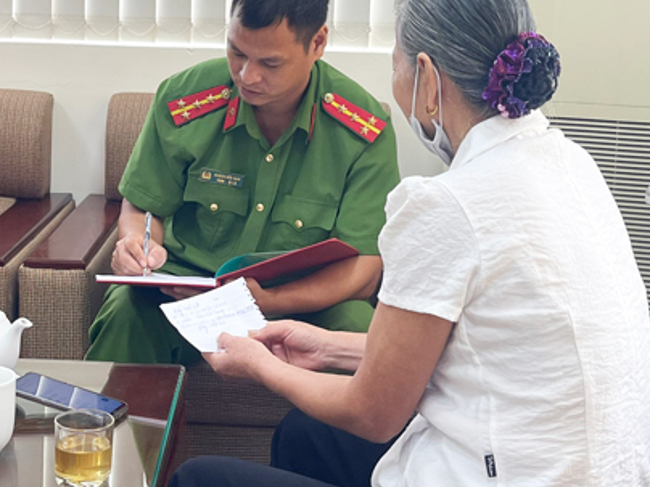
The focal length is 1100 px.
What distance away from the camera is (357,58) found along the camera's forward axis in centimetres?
306

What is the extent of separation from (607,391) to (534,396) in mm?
85

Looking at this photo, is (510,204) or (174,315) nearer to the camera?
(510,204)

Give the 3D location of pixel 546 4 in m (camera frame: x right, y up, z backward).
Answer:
(0.54, 0.59, -2.75)

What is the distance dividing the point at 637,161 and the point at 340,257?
108 centimetres

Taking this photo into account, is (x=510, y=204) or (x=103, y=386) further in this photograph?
(x=103, y=386)

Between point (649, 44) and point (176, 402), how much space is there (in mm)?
1623

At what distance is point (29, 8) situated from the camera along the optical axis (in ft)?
9.92

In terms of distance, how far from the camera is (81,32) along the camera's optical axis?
3047 millimetres

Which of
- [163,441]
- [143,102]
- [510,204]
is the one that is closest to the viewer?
[510,204]

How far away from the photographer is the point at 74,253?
2.30 meters

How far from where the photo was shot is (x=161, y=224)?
2.35m

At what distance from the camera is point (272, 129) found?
2.31 metres

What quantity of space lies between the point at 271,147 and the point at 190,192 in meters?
0.19

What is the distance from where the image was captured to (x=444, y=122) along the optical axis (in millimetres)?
1405

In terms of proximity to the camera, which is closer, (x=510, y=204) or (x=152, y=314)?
(x=510, y=204)

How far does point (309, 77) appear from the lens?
227 cm

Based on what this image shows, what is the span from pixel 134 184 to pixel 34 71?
89cm

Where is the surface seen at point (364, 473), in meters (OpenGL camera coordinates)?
(0.06, -0.35, -1.73)

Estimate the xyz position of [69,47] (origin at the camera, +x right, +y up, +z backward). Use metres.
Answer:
(-0.71, 0.55, -3.01)

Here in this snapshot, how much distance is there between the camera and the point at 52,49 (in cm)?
302

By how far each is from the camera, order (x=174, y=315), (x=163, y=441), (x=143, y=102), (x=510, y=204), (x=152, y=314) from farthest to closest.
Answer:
(x=143, y=102)
(x=152, y=314)
(x=174, y=315)
(x=163, y=441)
(x=510, y=204)

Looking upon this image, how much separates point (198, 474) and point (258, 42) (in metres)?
0.91
